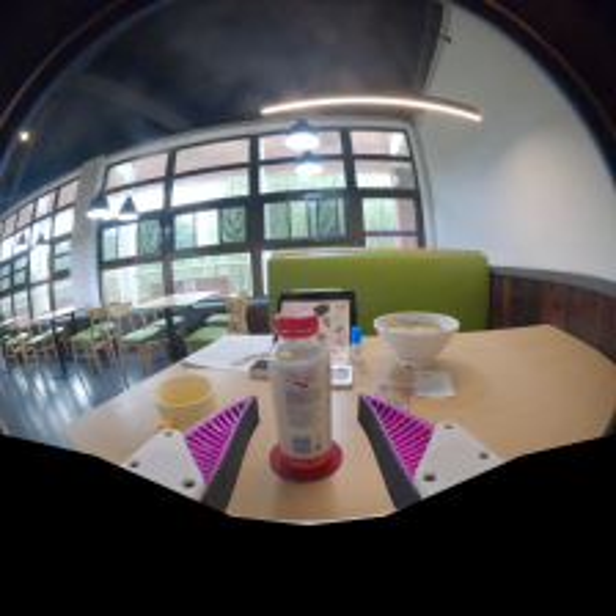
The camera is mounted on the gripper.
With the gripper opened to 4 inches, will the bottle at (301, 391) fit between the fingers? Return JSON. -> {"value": true}
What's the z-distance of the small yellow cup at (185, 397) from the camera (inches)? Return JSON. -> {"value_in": 11.6}
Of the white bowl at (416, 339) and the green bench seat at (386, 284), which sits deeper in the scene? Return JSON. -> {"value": "green bench seat"}
